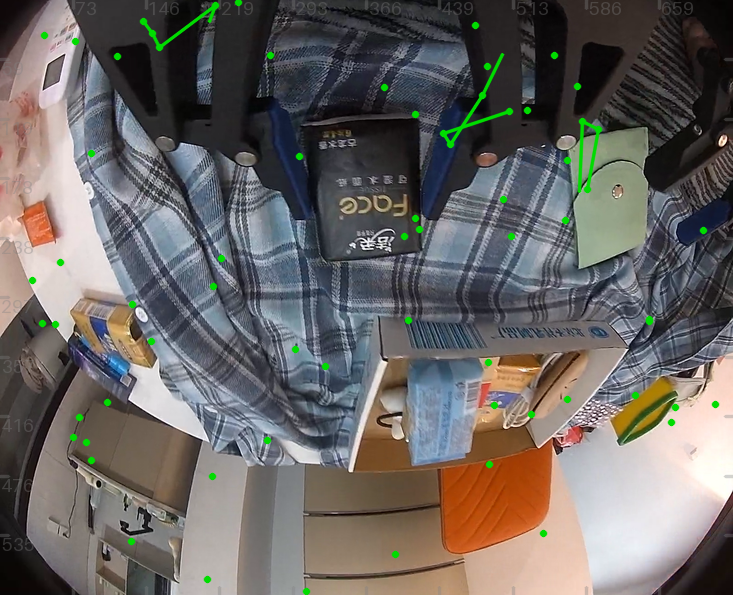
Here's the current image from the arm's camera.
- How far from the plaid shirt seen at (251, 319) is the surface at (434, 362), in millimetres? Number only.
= 115
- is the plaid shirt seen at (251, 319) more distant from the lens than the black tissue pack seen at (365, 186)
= Yes
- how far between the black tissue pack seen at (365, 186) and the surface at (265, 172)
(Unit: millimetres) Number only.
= 42
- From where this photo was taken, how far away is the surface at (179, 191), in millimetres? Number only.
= 109
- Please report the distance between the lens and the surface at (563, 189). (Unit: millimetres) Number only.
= 130
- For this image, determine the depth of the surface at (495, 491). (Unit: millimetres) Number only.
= 451
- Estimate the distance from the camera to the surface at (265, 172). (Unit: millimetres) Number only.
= 84
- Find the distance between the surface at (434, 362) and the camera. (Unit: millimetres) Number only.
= 151
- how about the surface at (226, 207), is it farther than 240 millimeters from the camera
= No
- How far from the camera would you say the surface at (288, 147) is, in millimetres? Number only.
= 79
